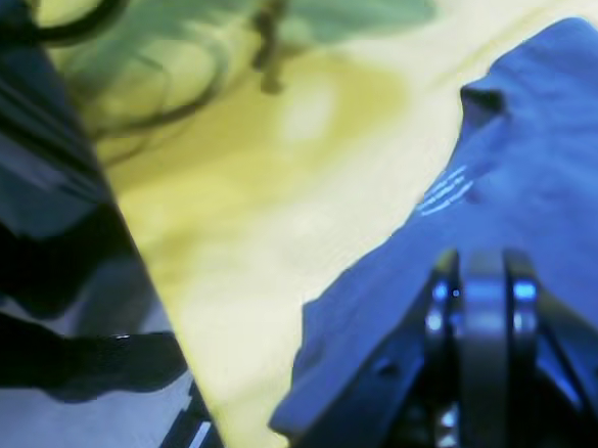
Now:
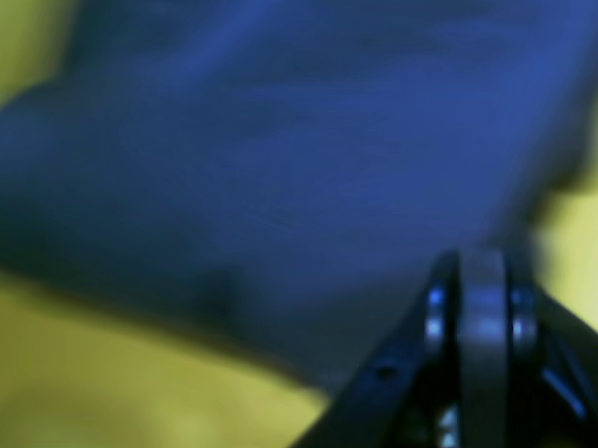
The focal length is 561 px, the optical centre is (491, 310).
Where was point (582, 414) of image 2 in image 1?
on the gripper
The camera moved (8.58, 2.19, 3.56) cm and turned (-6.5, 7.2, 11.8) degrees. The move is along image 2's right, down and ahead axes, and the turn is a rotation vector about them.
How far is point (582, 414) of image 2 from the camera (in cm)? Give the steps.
Match in image 1: it moves with the camera, so can't triangulate
Depth ≈ 7.8 cm
